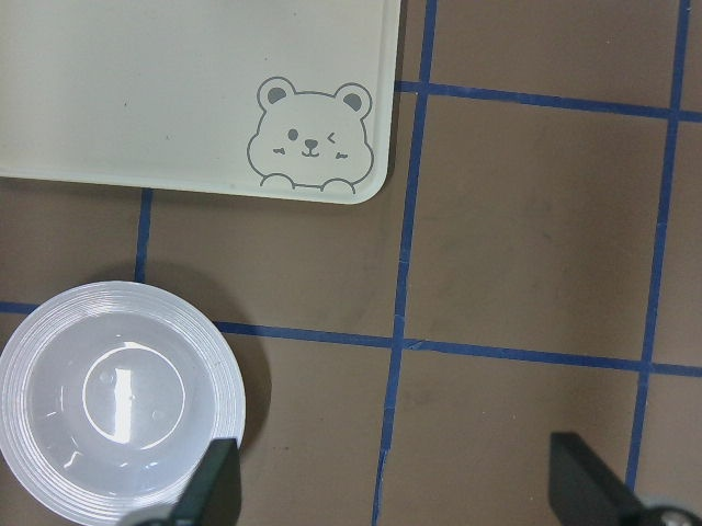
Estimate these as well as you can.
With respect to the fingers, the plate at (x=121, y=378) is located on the left.
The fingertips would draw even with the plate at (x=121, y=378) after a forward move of 12 inches.
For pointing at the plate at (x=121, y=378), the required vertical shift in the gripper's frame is down.
